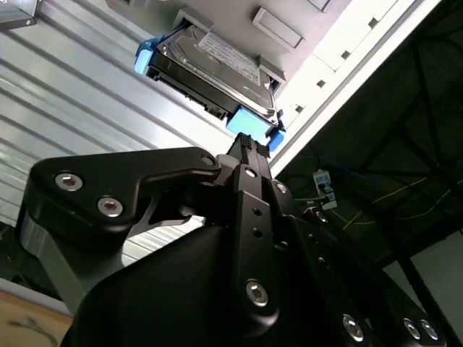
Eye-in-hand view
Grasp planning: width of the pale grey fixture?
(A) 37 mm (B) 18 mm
B
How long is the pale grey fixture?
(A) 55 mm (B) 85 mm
A
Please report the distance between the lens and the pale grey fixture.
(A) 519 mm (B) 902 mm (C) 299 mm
C
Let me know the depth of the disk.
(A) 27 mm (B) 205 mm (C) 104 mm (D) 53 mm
B
